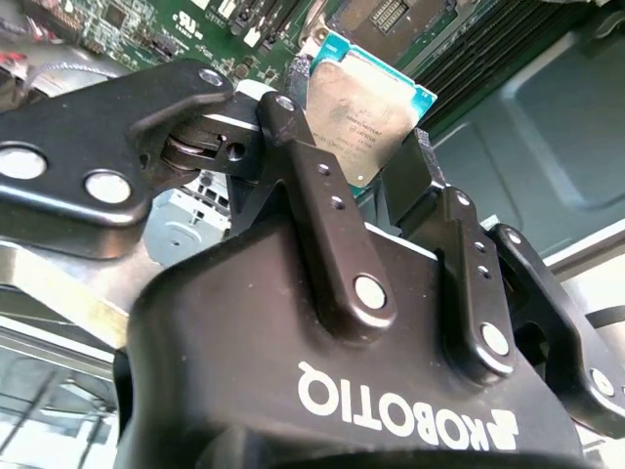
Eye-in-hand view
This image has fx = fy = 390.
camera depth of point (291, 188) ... 0.078 metres
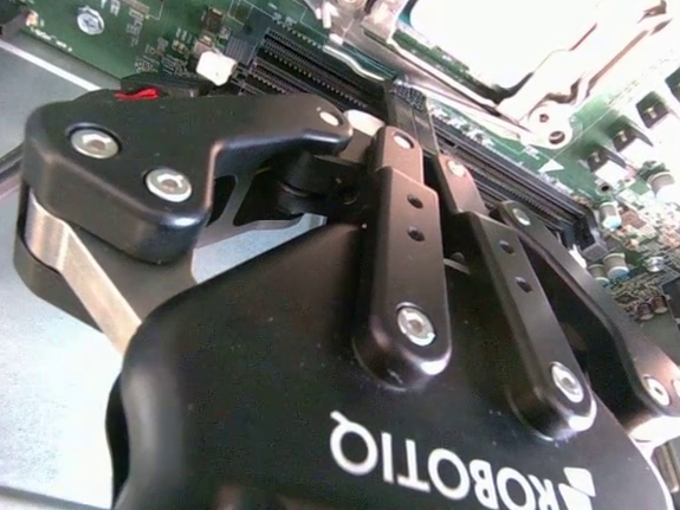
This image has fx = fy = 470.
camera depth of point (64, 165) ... 0.065 metres
